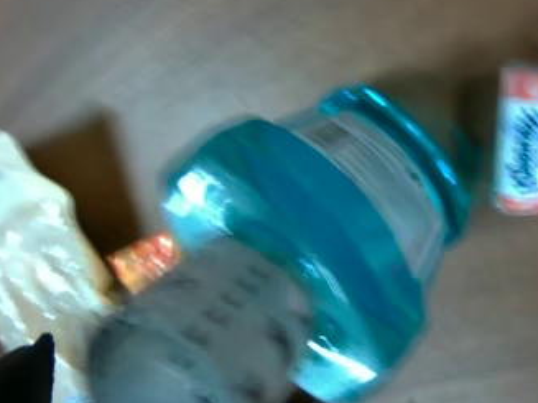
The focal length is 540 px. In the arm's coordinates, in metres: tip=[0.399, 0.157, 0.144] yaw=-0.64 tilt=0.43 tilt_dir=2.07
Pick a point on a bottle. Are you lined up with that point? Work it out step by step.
Bottle: pixel (329, 188)
Spot straight below the gripper: (306, 373)
Error right in the picture ≈ -0.011 m (measured parallel to the ground, though from here the point appears right of the landing spot)
Error up in the picture ≈ 0.023 m
Picture right, in the arm's axes = (cos(yaw), sin(yaw)) = (cos(-0.64), sin(-0.64)) = (0.802, -0.597)
Picture up, in the arm's axes = (-sin(yaw), cos(yaw)) = (0.597, 0.802)
Move = error right × picture right + error up × picture up = -0.011 × (0.802, -0.597) + 0.023 × (0.597, 0.802) = (0.005, 0.025) m
New position = tip + move = (0.399, 0.157) + (0.005, 0.025) = (0.404, 0.182) m
Length of the move = √(0.005² + 0.025²) = 0.025 m
Lined up (within 0.02 m)? 0.025 ≥ 0.02, so no
